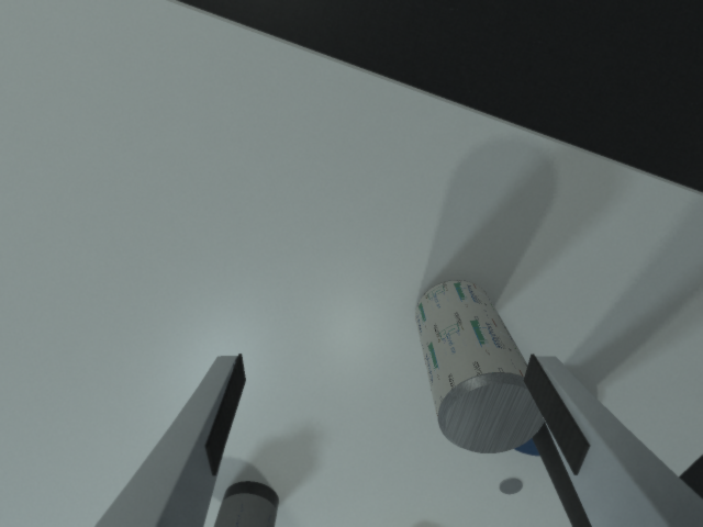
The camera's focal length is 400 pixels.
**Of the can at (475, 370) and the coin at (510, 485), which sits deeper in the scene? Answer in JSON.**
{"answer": "coin"}

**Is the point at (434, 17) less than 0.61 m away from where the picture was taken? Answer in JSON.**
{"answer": false}

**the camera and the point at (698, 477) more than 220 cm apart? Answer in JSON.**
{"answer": false}

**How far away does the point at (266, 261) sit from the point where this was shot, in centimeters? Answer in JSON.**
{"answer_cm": 33.1}

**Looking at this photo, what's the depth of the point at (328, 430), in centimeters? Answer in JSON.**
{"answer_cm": 41.6}

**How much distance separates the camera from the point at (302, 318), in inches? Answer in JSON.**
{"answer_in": 14.0}

